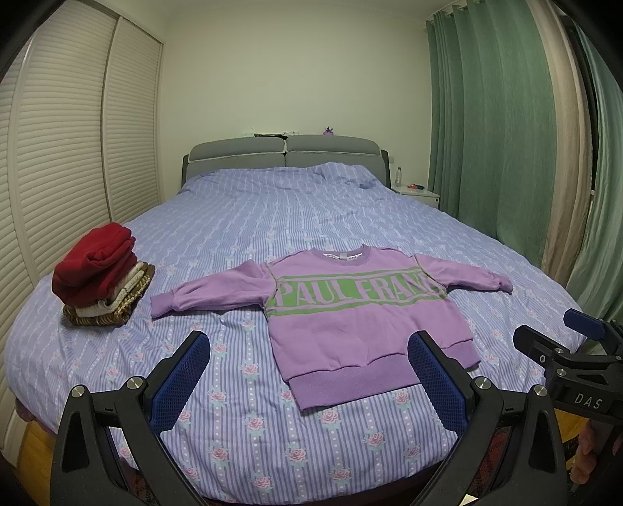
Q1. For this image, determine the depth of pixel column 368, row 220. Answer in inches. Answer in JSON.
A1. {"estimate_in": 33}

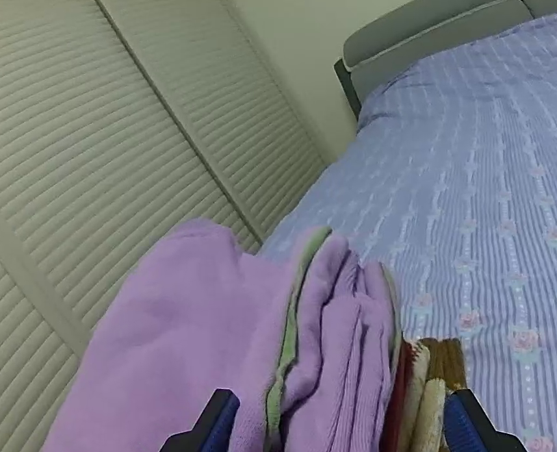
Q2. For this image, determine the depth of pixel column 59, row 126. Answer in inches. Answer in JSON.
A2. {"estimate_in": 46}

